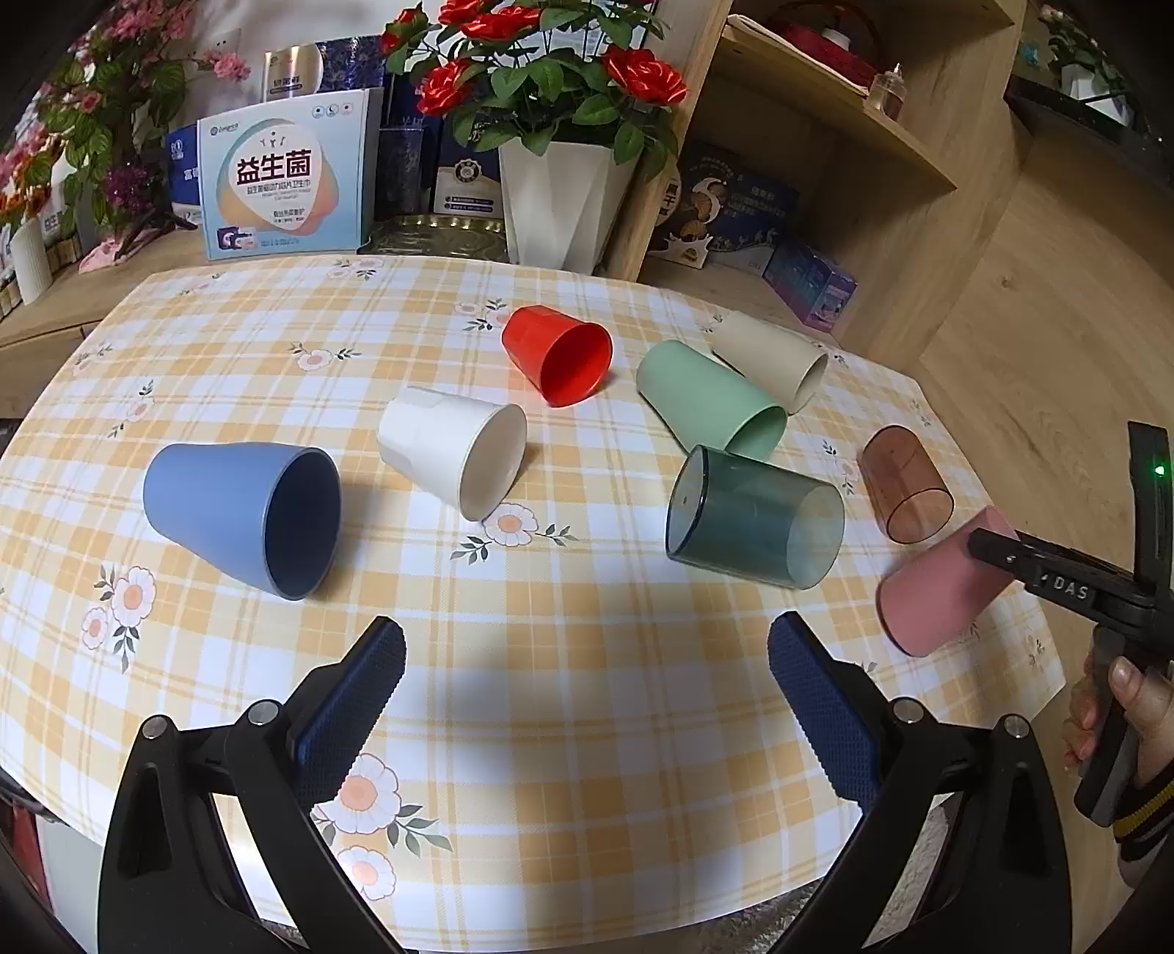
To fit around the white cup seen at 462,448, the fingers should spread 2.1 in.
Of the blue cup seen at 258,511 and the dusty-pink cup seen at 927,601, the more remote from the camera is the dusty-pink cup.
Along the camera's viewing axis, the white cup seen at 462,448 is 7.9 in out.
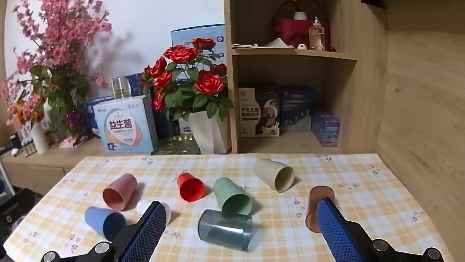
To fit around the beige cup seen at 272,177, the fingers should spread 2.5 in.
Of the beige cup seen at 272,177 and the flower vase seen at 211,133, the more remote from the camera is the flower vase.
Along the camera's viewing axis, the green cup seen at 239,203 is 18.6 in out.
